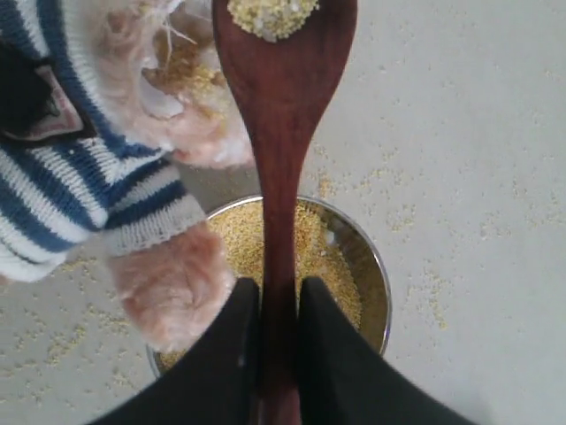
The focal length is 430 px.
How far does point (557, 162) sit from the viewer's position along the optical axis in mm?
354

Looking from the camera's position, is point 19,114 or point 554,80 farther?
point 554,80

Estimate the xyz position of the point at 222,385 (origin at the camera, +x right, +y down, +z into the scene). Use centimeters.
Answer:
(-0.9, 3.0, 6.9)

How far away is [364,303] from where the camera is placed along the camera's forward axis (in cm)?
27.4

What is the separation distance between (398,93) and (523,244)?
15.8cm

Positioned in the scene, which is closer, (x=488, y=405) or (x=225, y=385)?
(x=225, y=385)

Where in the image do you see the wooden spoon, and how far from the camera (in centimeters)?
(281, 133), 10.7 centimeters

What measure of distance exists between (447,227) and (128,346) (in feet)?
0.790

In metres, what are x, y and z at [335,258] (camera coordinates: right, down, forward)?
(0.034, 0.040, 0.275)

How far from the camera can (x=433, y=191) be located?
32.9cm

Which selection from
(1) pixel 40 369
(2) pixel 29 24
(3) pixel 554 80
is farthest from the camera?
(3) pixel 554 80

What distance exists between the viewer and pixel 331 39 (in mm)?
111

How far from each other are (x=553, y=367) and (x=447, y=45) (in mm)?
274

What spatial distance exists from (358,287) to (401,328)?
0.076m

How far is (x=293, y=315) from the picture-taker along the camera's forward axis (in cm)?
10.0

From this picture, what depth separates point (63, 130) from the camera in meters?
0.156

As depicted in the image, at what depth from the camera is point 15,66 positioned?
5.90 inches

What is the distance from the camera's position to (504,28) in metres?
0.338
